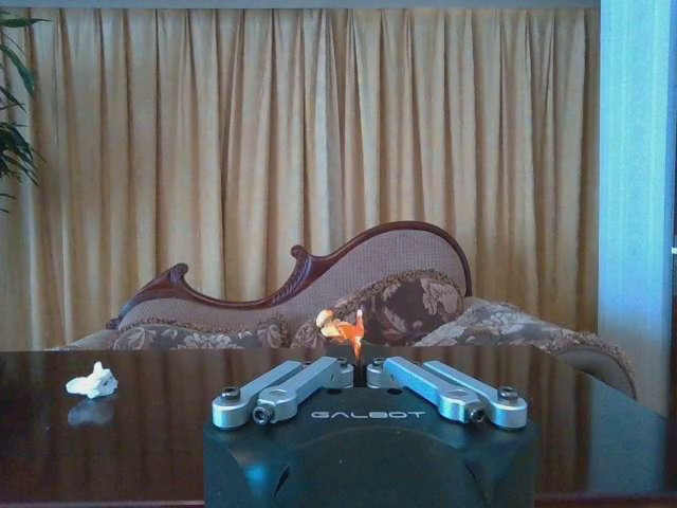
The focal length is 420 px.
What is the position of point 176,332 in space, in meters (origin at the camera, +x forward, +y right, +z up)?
(1.690, -0.651, -0.313)

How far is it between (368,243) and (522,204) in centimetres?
114.5

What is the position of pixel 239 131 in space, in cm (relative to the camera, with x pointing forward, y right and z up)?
(244.7, -56.4, 74.0)

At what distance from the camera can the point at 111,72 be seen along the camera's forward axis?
238.2 cm

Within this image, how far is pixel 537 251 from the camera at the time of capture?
2472mm

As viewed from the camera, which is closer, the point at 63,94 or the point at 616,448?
the point at 616,448

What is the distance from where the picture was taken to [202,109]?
7.900ft

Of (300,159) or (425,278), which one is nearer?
(425,278)

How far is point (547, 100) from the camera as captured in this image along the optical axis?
249.0cm

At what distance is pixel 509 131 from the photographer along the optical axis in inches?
98.46

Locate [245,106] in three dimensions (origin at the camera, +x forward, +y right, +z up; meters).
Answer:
(2.431, -0.523, 0.886)

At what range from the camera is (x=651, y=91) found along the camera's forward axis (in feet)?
5.73

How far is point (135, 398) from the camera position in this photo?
0.54 m

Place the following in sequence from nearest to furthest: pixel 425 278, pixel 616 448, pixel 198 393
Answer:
pixel 616 448 < pixel 198 393 < pixel 425 278

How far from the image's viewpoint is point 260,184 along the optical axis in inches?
95.60

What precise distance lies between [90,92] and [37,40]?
409 millimetres

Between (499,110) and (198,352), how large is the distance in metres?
2.38

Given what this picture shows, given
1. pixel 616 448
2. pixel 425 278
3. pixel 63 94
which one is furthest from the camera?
pixel 63 94

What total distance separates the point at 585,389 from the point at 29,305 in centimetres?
282.0

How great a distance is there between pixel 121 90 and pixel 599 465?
275.7 cm

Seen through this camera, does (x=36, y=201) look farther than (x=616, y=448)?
Yes

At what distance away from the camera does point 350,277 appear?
6.193ft

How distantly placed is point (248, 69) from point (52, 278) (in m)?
1.69
